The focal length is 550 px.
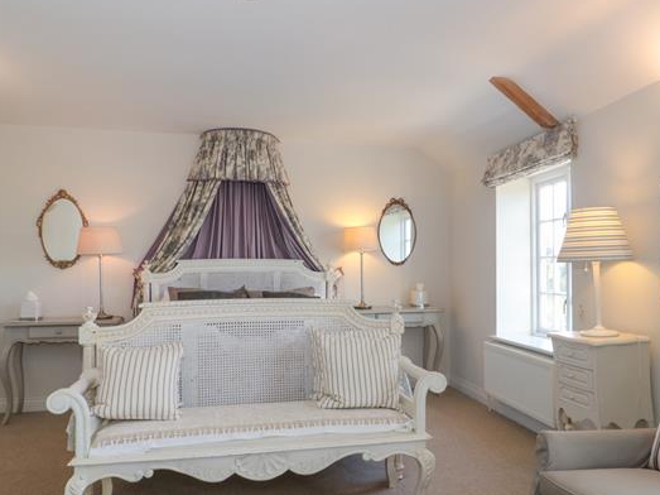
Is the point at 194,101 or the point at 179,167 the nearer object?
the point at 194,101

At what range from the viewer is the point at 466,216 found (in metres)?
5.35

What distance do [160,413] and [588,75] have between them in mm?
2968

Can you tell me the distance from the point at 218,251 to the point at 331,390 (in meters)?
2.53

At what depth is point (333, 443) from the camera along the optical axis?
8.30ft

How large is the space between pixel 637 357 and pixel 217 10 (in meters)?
2.89

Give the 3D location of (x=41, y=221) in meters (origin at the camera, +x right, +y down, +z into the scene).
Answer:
(-2.55, -0.23, 5.07)

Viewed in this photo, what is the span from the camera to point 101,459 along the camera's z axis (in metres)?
2.40

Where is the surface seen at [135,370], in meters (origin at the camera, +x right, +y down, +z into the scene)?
(-0.94, 0.60, 2.75)

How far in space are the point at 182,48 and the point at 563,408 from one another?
10.1ft

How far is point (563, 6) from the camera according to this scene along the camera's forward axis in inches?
102

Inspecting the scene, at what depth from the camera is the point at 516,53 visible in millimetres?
3181

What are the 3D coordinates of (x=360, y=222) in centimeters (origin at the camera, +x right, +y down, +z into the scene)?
(32, -25, 560)

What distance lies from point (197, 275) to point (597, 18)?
3606mm

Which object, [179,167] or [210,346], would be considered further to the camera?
[179,167]

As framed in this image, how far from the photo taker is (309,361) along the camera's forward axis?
314 centimetres

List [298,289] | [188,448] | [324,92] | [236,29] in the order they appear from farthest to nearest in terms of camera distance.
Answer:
[298,289], [324,92], [236,29], [188,448]

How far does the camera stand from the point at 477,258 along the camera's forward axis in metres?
5.08

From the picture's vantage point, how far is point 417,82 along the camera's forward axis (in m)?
3.80

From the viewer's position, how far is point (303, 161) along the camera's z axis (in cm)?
551

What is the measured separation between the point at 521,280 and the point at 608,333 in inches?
63.4

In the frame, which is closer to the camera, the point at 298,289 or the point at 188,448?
the point at 188,448

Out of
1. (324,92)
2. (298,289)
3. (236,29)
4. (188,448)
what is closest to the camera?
(188,448)
